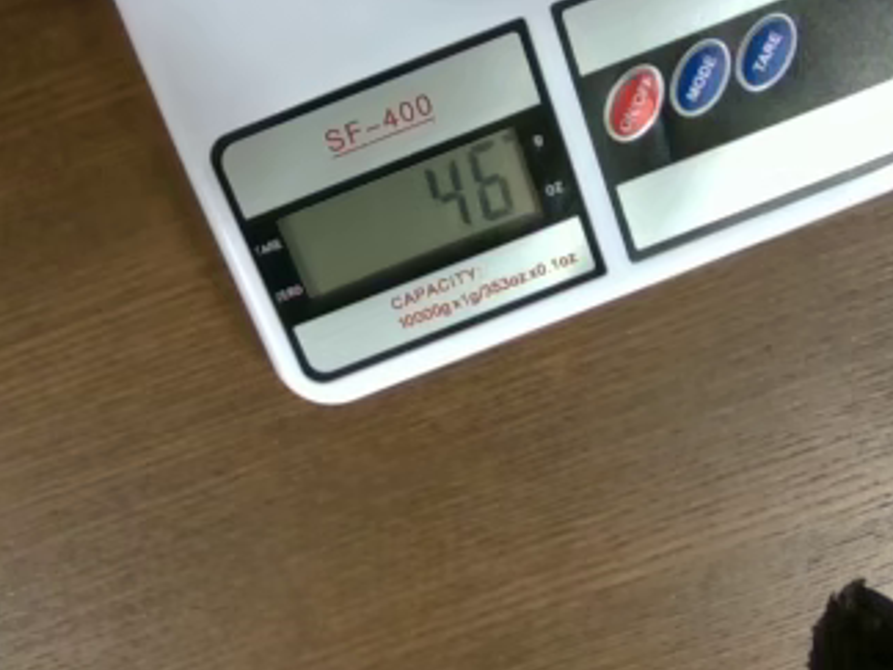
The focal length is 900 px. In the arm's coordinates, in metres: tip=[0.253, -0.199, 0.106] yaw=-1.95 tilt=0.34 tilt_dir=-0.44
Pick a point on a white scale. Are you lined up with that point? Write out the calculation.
White scale: pixel (577, 119)
Going straight down, the gripper lands at: (397, 400)
Error right in the picture: about 0.036 m
Error up in the picture: about 0.064 m
Picture right, in the arm's axes = (cos(yaw), sin(yaw)) = (cos(-1.95), sin(-1.95)) = (-0.370, -0.929)
Picture up, in the arm's axes = (-sin(yaw), cos(yaw)) = (0.929, -0.370)
Move = error right * picture right + error up * picture up = 0.036 * (-0.370, -0.929) + 0.064 * (0.929, -0.370) = (0.046, -0.057) m
Target = tip + move = (0.253, -0.199) + (0.046, -0.057) = (0.299, -0.256) m
Length of the move = sqrt(0.046^2 + (-0.057)^2) = 0.073 m
Lined up (within 0.02 m)? 0.073 >= 0.02, so no
